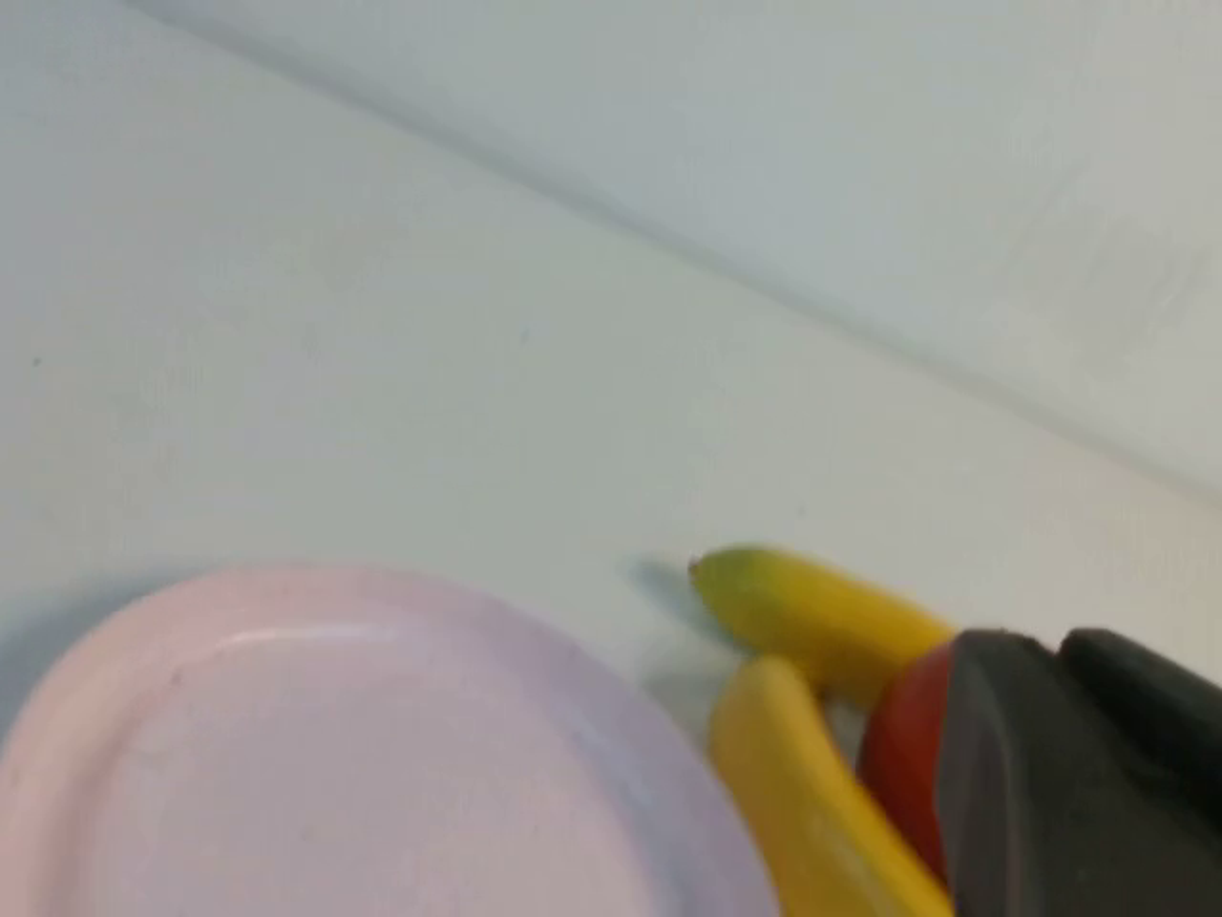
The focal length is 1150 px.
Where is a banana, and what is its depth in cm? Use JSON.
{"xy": [833, 851], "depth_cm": 30.5}
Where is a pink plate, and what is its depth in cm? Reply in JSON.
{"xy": [302, 740], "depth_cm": 29.3}
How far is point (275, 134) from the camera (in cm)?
61.3
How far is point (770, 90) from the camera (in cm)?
69.1
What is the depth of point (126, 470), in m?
0.349
